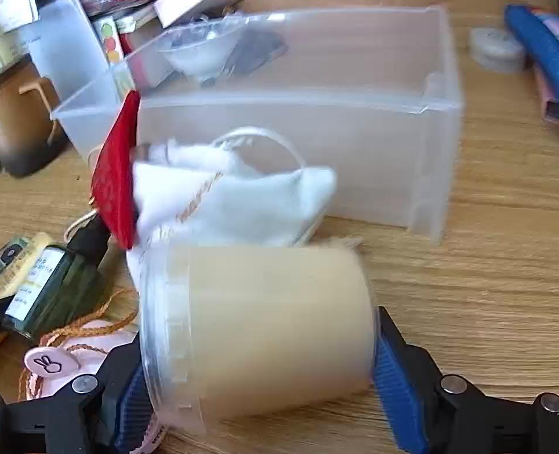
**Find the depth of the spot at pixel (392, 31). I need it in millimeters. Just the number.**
238

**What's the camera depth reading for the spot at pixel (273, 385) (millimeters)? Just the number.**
84

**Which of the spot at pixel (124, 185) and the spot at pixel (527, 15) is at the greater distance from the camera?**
spot at pixel (527, 15)

